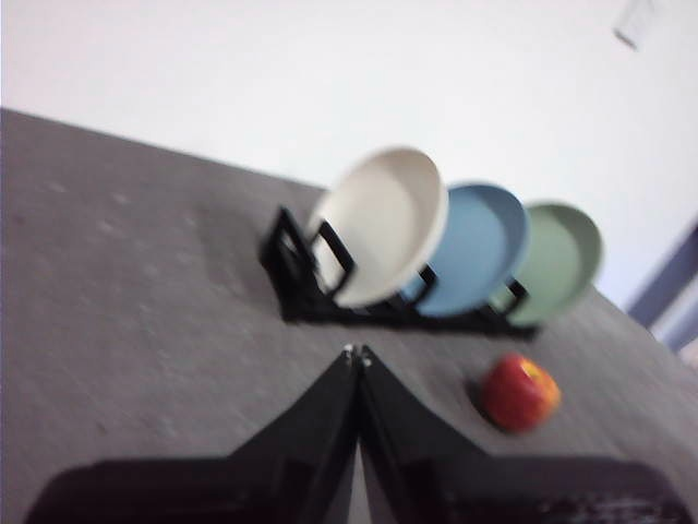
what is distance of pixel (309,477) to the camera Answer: Looks like 70 millimeters.
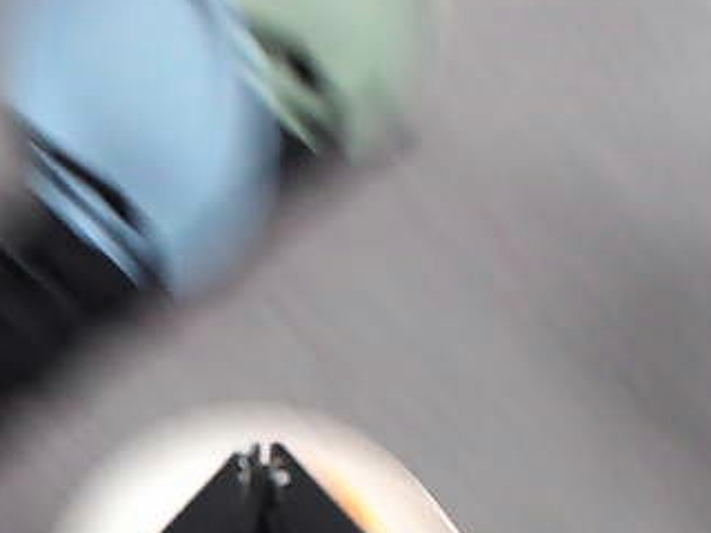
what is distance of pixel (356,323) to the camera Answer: Looks like 602 millimeters.
